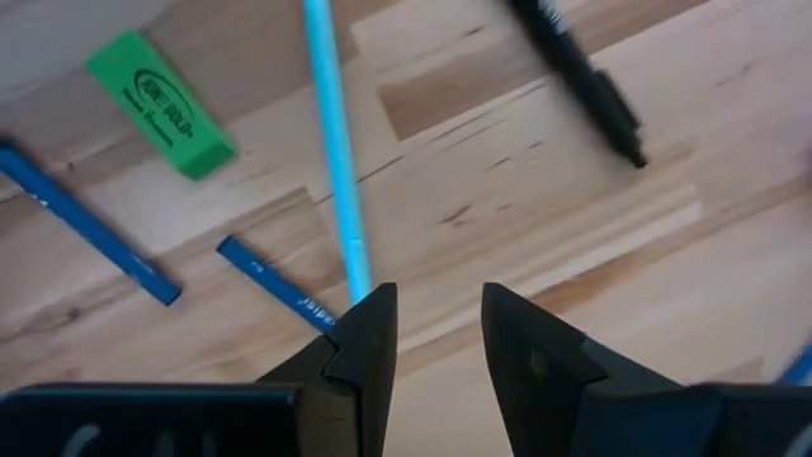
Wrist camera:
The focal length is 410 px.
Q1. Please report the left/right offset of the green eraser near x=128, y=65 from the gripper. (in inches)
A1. left: 4

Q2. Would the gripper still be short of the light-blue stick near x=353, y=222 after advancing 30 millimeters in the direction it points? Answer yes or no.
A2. yes

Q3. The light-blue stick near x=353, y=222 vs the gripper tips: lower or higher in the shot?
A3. higher

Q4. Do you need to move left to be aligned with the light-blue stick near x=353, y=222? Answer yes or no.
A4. yes

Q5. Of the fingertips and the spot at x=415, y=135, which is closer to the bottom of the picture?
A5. the fingertips

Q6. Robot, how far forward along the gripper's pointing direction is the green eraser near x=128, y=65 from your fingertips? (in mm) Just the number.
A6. 46

